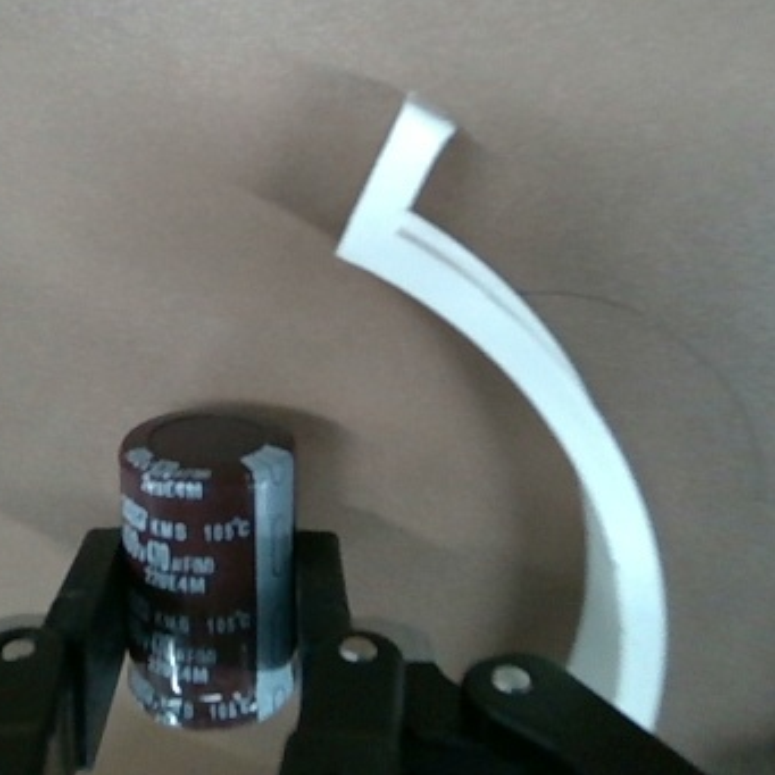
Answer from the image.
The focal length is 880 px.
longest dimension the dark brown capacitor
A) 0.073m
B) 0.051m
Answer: B
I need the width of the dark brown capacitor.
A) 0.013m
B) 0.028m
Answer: B
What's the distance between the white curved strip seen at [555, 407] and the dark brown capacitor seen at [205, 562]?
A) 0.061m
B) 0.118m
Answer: A
